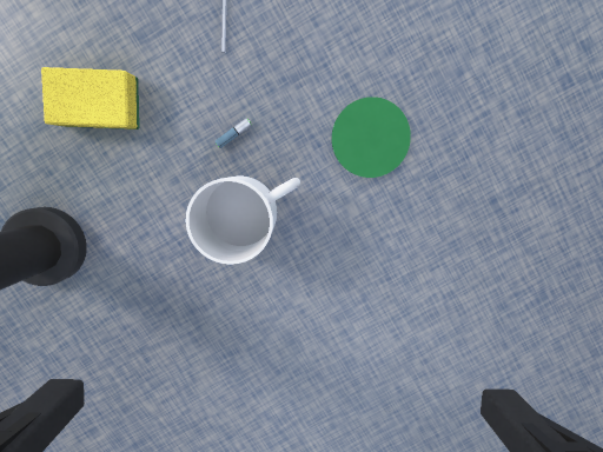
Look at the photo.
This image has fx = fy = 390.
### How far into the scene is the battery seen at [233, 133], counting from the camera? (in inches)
around 17.0 inches

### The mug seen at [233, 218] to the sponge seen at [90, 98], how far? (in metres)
around 0.193 metres

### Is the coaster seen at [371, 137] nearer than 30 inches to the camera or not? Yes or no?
yes

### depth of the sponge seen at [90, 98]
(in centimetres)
around 40.4 centimetres

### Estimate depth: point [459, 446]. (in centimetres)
around 50.5 centimetres

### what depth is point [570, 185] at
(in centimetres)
around 45.4 centimetres

